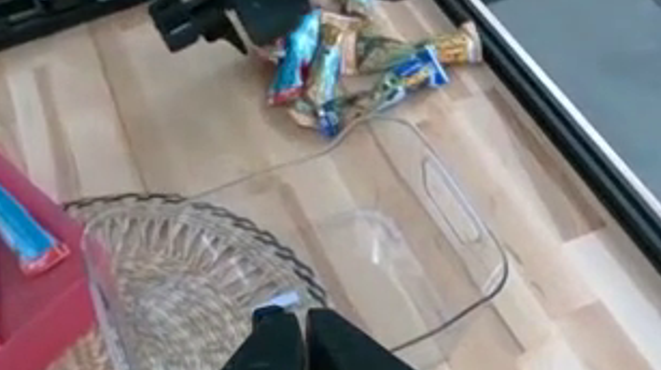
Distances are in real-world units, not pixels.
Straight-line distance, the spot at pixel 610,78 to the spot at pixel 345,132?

About 55.1in, straight-line.

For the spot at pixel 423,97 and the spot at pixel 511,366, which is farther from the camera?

The spot at pixel 423,97 is further.

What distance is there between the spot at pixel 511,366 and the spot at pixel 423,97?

I get 10.7in.

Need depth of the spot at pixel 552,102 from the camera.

Roughly 26.1in.

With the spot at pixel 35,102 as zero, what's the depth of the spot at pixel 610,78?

I'd say 46.2in.

